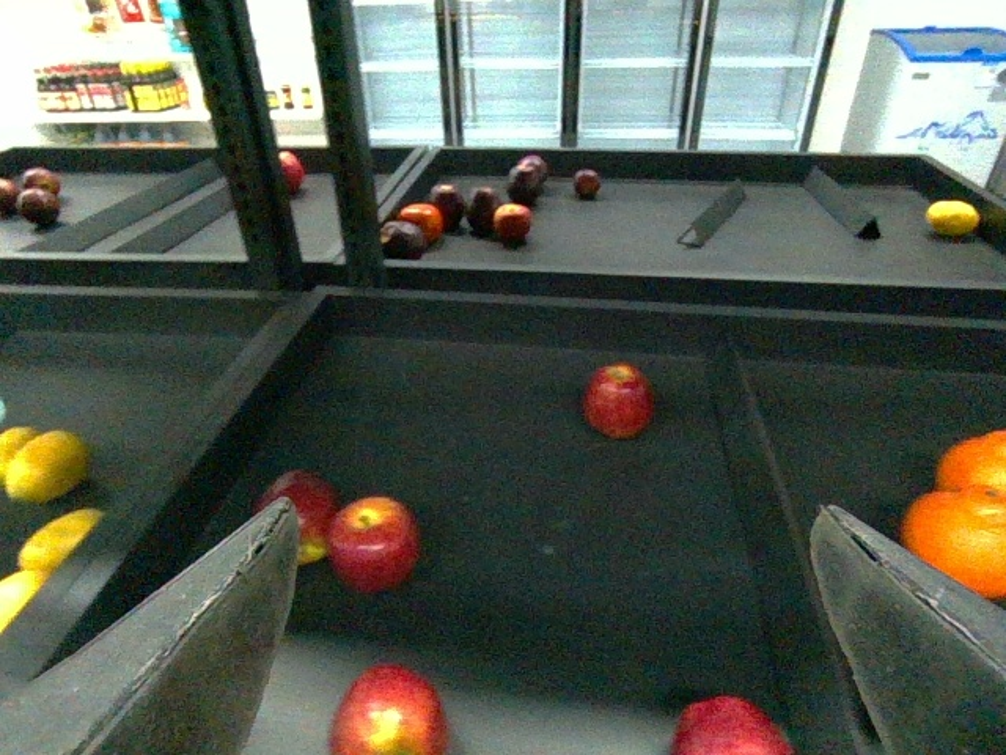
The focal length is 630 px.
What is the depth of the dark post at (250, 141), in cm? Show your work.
Physical size: about 7.7 cm
Endpoints: (218, 150), (274, 136)
Apparent size = sqrt((274 - 218)^2 + (150 - 136)^2) = 58 px
Distance from the camera = focal length * physical size / apparent size = 630 * 7.7 / 58 = 83.6 cm
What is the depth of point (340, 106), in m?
0.828
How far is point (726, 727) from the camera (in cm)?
39.3
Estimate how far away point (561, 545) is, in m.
0.623
